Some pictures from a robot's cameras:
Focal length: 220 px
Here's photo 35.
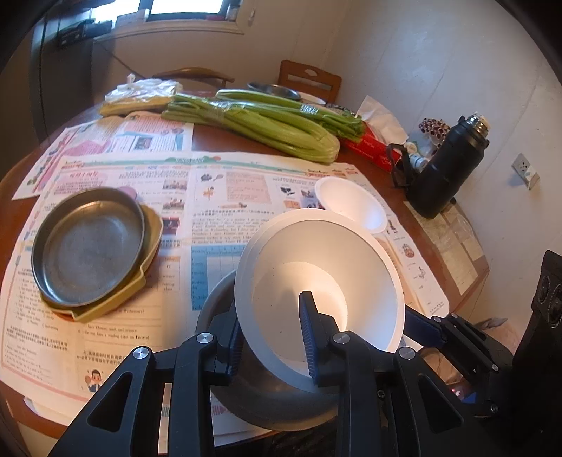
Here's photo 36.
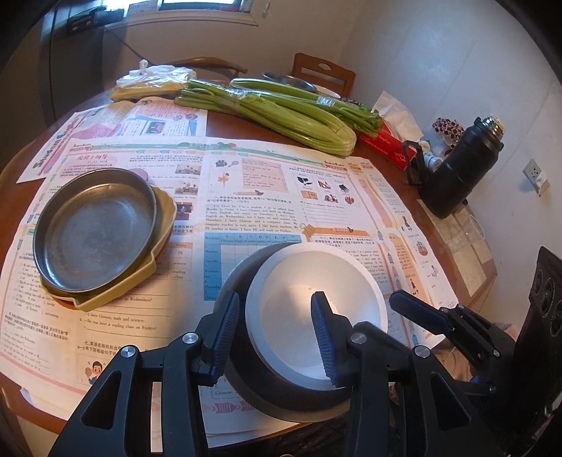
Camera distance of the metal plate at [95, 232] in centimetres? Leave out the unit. 15.1
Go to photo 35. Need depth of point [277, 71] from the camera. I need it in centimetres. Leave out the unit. 110.2
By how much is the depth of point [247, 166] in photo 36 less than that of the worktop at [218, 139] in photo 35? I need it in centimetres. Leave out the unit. 8.2
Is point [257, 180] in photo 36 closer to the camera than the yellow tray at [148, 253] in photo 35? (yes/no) no
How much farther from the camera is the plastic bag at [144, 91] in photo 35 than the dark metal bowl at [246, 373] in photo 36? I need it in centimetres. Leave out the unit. 25.3
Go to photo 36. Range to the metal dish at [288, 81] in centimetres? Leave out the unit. 53.2
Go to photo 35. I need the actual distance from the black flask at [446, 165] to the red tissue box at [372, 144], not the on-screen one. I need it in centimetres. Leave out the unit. 19.9
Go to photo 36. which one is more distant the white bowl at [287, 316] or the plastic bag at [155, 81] plastic bag
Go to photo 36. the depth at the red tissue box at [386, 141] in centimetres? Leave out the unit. 45.4
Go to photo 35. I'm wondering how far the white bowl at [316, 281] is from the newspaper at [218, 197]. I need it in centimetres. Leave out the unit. 18.5
